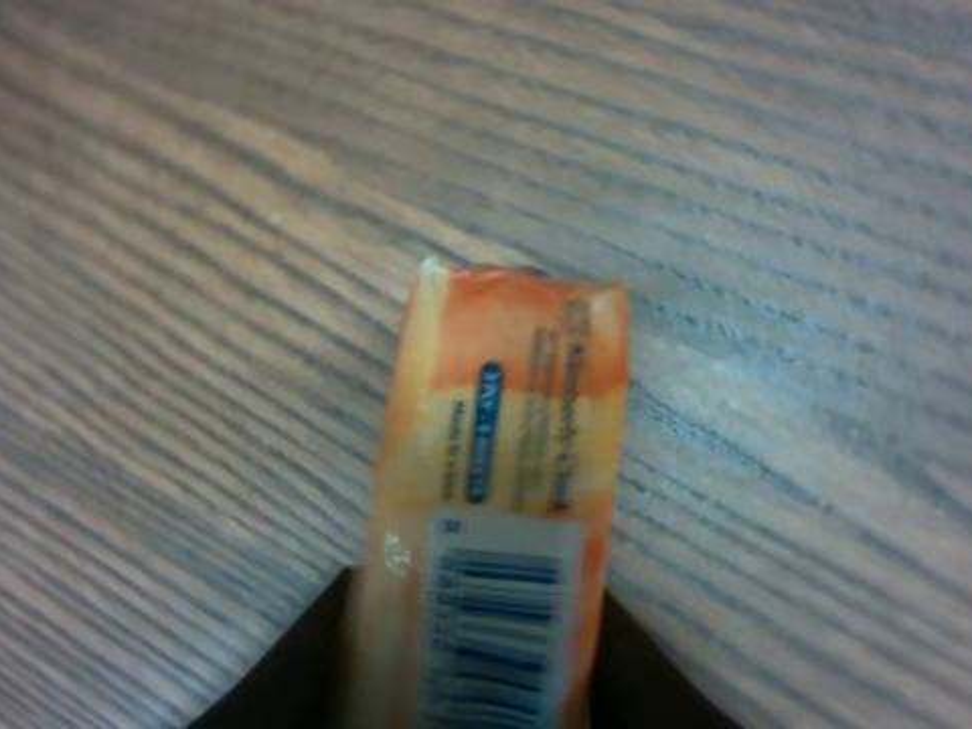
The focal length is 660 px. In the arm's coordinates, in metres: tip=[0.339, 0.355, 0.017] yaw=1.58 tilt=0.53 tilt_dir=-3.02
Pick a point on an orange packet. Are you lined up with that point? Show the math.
Orange packet: at (478, 580)
Spot straight below the gripper: (475, 602)
Offset right in the image ≈ 0.002 m
Offset up in the image ≈ 0.008 m
Image right, in the arm's axes = (cos(yaw), sin(yaw)) = (cos(1.58), sin(1.58)) = (-0.009, 1.000)
Image up, in the arm's axes = (-sin(yaw), cos(yaw)) = (-1.000, -0.009)
Move = offset right × image right + offset up × image up = 0.002 × (-0.009, 1.000) + 0.008 × (-1.000, -0.009) = (-0.008, 0.002) m
Target = tip + move = (0.339, 0.355) + (-0.008, 0.002) = (0.331, 0.357) m
Distance to move = √((-0.008)² + 0.002²) = 0.008 m
Lined up (within 0.02 m)? 0.008 < 0.02, so yes
